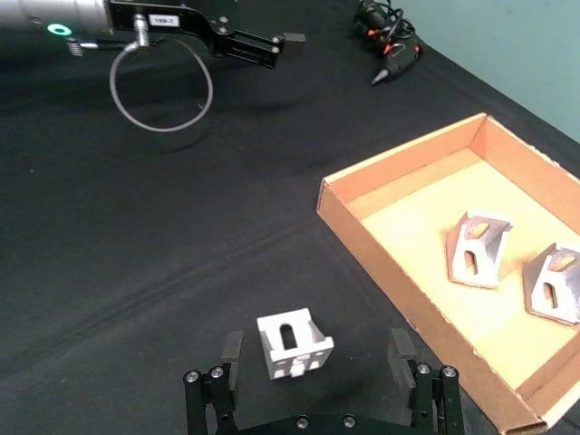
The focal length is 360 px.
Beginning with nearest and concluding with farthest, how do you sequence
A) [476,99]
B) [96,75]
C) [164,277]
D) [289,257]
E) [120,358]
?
1. [120,358]
2. [164,277]
3. [289,257]
4. [96,75]
5. [476,99]

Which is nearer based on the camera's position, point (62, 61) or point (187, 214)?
point (187, 214)

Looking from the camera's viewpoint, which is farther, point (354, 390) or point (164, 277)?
point (164, 277)

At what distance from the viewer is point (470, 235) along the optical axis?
0.304m

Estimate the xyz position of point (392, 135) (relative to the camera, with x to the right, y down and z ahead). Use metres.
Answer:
(0.111, -0.089, 0.382)

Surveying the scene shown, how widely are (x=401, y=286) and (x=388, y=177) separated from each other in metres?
0.119

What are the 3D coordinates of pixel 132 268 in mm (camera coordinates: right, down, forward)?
(-113, 37, 257)

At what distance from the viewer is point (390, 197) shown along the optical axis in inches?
12.73

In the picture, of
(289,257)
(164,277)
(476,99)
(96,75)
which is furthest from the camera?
(476,99)

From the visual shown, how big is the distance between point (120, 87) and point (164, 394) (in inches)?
12.58

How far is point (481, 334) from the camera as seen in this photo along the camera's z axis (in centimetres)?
25.0

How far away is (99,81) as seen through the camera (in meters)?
0.388

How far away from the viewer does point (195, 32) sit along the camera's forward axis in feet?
0.930

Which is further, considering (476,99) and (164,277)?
(476,99)

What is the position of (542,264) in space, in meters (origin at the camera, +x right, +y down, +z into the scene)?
(0.187, 0.034, 0.261)

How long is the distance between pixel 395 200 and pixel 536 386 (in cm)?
16.8

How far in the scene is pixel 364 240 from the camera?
25.9 centimetres

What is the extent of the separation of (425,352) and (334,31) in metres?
0.458

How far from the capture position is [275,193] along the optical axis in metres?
0.315

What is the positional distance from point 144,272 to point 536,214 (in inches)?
13.53

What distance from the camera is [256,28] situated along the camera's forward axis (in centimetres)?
49.9

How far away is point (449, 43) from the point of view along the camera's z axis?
78.5 cm

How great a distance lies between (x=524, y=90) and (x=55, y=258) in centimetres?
81.0
